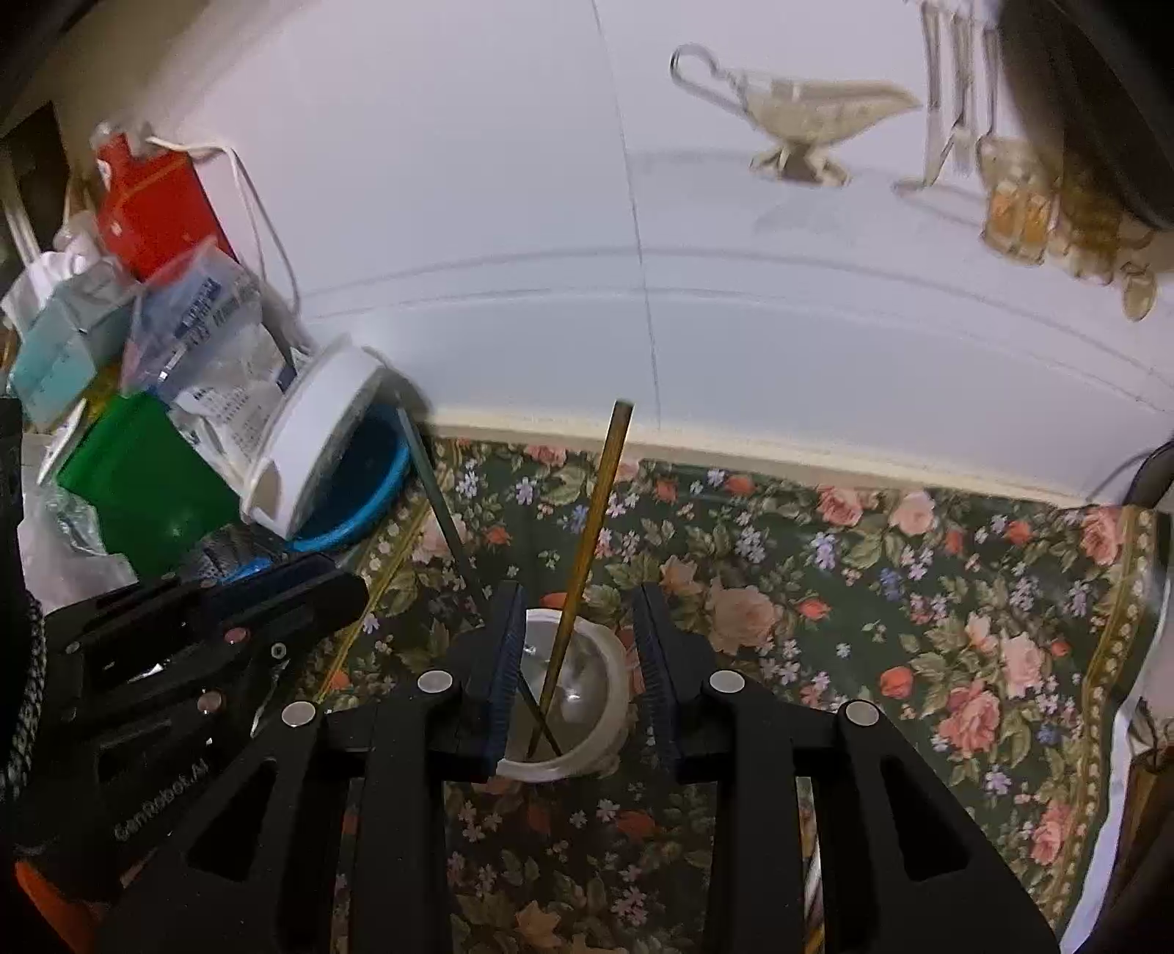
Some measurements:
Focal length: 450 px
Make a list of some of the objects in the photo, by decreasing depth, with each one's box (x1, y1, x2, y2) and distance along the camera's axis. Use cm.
1. white plastic bowl: [240, 336, 387, 539]; 28.6 cm
2. white plastic bowl: [497, 608, 630, 783]; 21.8 cm

